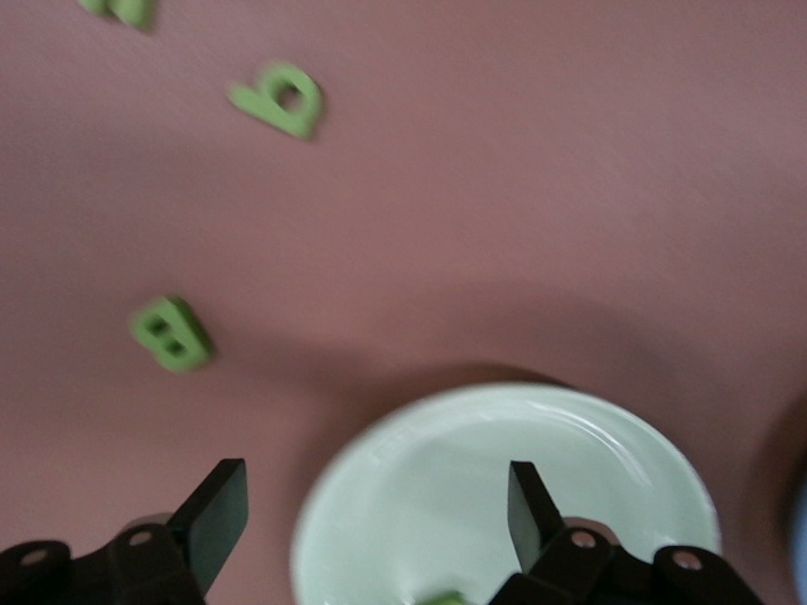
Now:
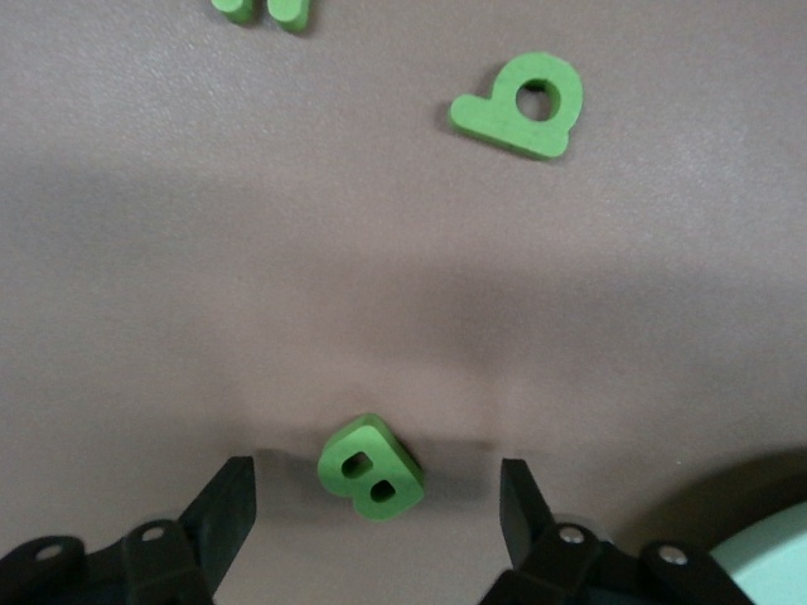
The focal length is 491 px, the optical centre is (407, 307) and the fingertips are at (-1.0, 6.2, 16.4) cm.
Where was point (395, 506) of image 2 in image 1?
[184, 361]
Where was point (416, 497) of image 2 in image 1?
[199, 357]
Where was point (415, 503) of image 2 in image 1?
[198, 362]
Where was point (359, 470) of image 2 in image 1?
[161, 331]
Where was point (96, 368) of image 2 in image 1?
out of view
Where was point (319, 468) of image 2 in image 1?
[132, 325]
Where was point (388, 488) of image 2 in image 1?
[181, 348]
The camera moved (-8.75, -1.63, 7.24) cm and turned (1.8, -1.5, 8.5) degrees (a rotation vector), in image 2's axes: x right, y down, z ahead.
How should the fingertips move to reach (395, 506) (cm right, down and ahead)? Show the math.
Same point in image 1: (184, 361)
Lens distortion: small
With the camera's turn undone = (184, 361) rotated by (-1.8, 1.5, -8.5) degrees = (210, 407)
Disparity in x = 210 - 395 = -185 px
Pixels from centre = 210 - 407 = -197 px
Depth = (focal length * move right - pixels from centre * move ahead) / disparity = (491 * (-8.75) - (-197) * 7.24) / (-185) = (-4296.25 - (-1426.28)) / (-185) = -2869.97 / (-185) = 15.5 cm
Right of the camera = (x - centre x) * depth / focal length = (395 - 407) * 15.5 / 491 = -0.4 cm
Down from the camera = (y - centre y) * depth / focal length = (506 - 307) * 15.5 / 491 = 6.3 cm
Offset = (right, down, depth) - fingertips = (-0.4, 6.3, 15.5) - (-1.0, 6.2, 16.4) = (0.6, 0.1, -0.9) cm
Between the fingers? yes
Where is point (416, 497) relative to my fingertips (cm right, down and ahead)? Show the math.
Same point in image 1: (199, 357)
Lens distortion: small
With the camera's turn undone = (199, 357) rotated by (-1.8, 1.5, -8.5) degrees = (224, 401)
Disparity in x = 224 - 416 = -192 px
Pixels from centre = 224 - 407 = -183 px
Depth = (focal length * move right - pixels from centre * move ahead) / disparity = (491 * (-8.75) - (-183) * 7.24) / (-192) = (-4296.25 - (-1324.92)) / (-192) = -2971.33 / (-192) = 15.5 cm
Right of the camera = (x - centre x) * depth / focal length = (416 - 407) * 15.5 / 491 = 0.3 cm
Down from the camera = (y - centre y) * depth / focal length = (497 - 307) * 15.5 / 491 = 6.0 cm
Offset = (right, down, depth) - fingertips = (0.3, 6.0, 15.5) - (-1.0, 6.2, 16.4) = (1.3, -0.2, -0.9) cm
Between the fingers? yes
